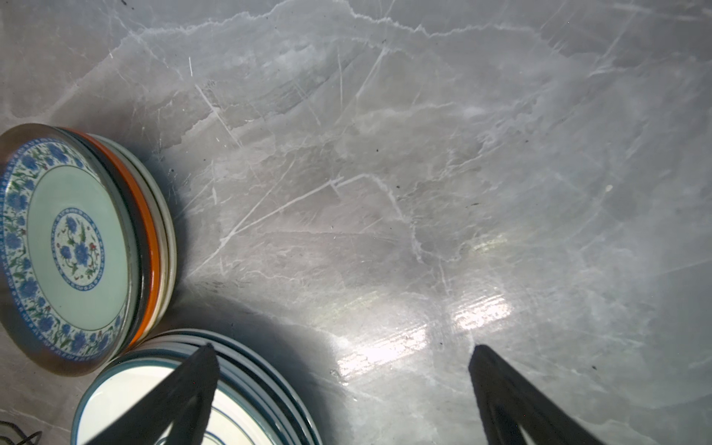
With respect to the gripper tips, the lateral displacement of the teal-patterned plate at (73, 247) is 0.186 metres to the left.
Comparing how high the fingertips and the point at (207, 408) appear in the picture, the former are higher.
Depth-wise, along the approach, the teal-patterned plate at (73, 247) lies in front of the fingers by 0.084 metres.
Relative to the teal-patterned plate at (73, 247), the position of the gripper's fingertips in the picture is lower.
